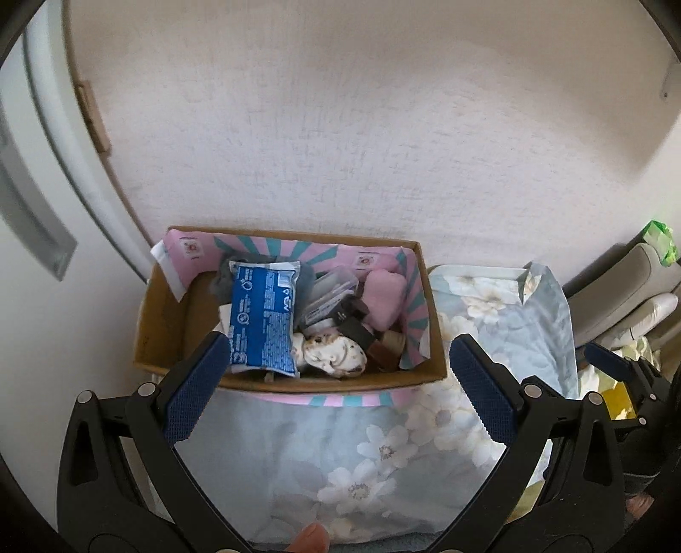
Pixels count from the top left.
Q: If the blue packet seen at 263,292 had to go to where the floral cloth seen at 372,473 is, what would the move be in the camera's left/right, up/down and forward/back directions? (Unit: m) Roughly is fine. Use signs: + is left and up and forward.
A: (-0.12, -0.24, 0.02)
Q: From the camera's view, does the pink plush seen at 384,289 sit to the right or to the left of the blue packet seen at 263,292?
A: right
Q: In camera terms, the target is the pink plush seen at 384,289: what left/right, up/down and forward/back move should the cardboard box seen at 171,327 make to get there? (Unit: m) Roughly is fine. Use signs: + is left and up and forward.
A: (-0.27, 0.05, 0.06)
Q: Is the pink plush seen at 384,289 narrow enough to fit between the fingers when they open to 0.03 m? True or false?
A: False.
